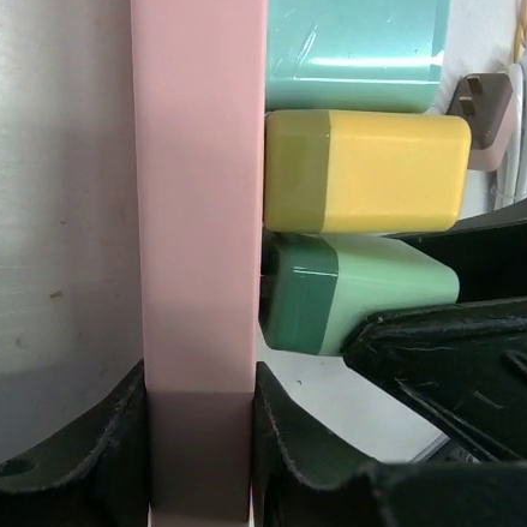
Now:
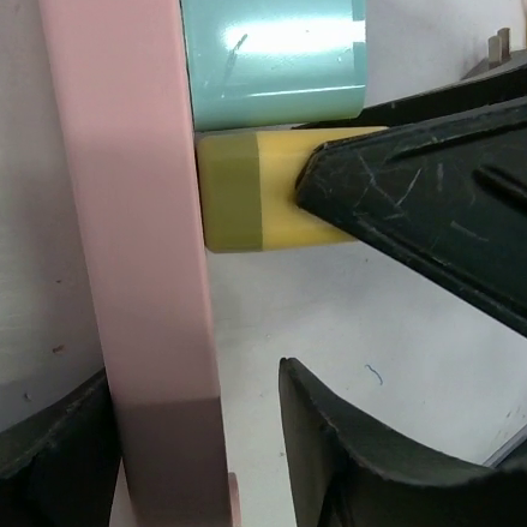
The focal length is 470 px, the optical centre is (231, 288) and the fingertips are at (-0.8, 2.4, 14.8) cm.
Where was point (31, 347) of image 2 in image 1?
[29, 290]
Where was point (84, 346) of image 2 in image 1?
[82, 295]
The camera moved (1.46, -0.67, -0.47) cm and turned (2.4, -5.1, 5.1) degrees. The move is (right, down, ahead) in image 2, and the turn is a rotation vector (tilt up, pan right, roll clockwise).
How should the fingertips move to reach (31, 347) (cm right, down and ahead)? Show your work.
Same point in image 1: (29, 290)
Lens distortion: small
Without the rotation = (29, 290) rotated by (-2.4, 5.1, -5.1) degrees = (78, 325)
Disparity in x = 78 - 31 = 47 px
Pixels from centre = 78 - 231 = -153 px
Depth = (focal length * move right - pixels from centre * move ahead) / disparity = (470 * 1.46 - (-153) * (-0.47)) / 47 = (686.2 - 71.91) / 47 = 614.29 / 47 = 13.1 cm
Right of the camera = (x - centre x) * depth / focal length = (31 - 231) * 13.1 / 470 = -5.6 cm
Down from the camera = (y - centre y) * depth / focal length = (347 - 288) * 13.1 / 470 = 1.6 cm
From the fingertips = (right, down, depth) - fingertips = (-5.6, 1.6, 13.1) - (-0.8, 2.4, 14.8) = (-4.8, -0.8, -1.7) cm
Between the fingers? maybe
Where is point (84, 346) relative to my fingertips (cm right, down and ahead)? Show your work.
Same point in image 1: (82, 295)
Lens distortion: small
Without the rotation = (82, 295) rotated by (-2.4, 5.1, -5.1) degrees = (129, 325)
Disparity in x = 129 - 84 = 45 px
Pixels from centre = 129 - 231 = -102 px
Depth = (focal length * move right - pixels from centre * move ahead) / disparity = (470 * 1.46 - (-102) * (-0.47)) / 45 = (686.2 - 47.94) / 45 = 638.26 / 45 = 14.2 cm
Right of the camera = (x - centre x) * depth / focal length = (84 - 231) * 14.2 / 470 = -4.4 cm
Down from the camera = (y - centre y) * depth / focal length = (346 - 288) * 14.2 / 470 = 1.8 cm
From the fingertips = (right, down, depth) - fingertips = (-4.4, 1.8, 14.2) - (-0.8, 2.4, 14.8) = (-3.6, -0.6, -0.6) cm
Between the fingers? maybe
